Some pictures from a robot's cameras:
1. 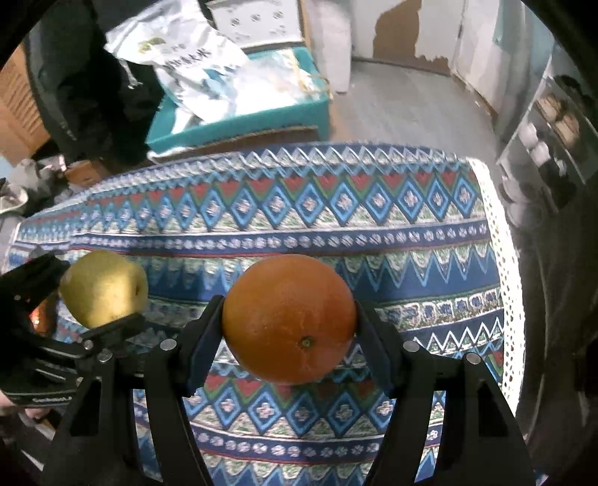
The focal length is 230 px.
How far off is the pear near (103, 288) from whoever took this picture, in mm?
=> 112
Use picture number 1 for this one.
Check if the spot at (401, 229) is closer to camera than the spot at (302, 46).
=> Yes
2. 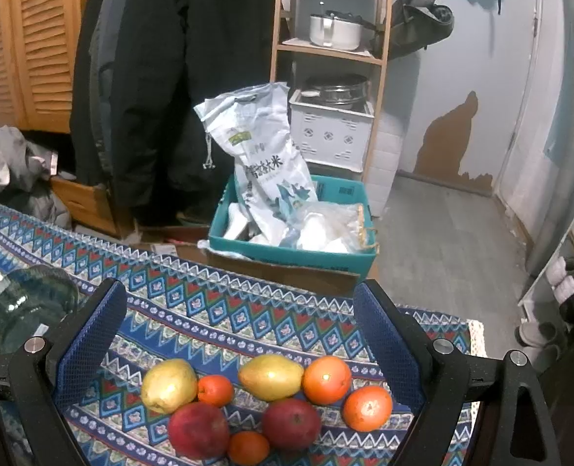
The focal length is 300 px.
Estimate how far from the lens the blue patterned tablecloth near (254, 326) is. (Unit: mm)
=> 441
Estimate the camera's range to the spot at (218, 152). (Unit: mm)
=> 619
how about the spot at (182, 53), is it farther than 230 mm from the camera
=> Yes
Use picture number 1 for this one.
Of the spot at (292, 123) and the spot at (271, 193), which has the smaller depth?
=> spot at (271, 193)
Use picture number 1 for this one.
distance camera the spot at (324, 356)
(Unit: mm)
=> 90
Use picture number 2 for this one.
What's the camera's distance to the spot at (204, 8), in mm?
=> 515
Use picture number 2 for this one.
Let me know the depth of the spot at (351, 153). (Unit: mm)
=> 774
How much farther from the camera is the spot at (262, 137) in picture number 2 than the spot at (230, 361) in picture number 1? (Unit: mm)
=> 461
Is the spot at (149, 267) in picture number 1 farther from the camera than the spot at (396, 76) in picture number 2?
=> No
